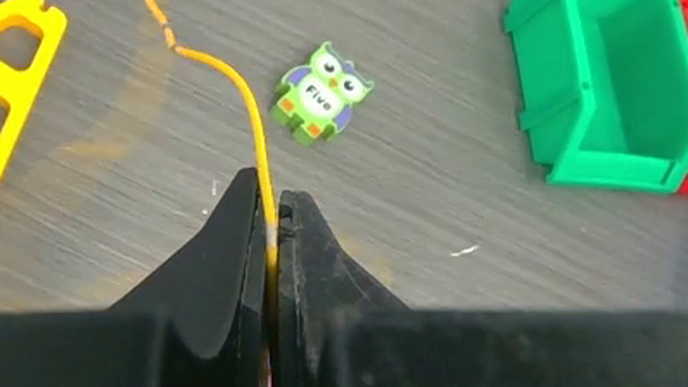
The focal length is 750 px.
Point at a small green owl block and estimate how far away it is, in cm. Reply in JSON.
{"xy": [324, 87], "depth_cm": 52.3}
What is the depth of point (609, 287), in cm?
56.5
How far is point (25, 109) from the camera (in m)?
0.45
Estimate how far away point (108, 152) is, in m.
0.47
